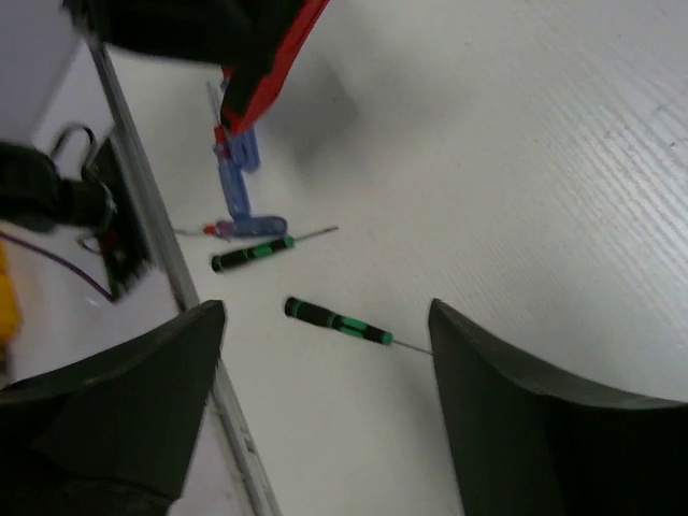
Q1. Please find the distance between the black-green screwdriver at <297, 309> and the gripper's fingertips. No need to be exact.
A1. 21 centimeters

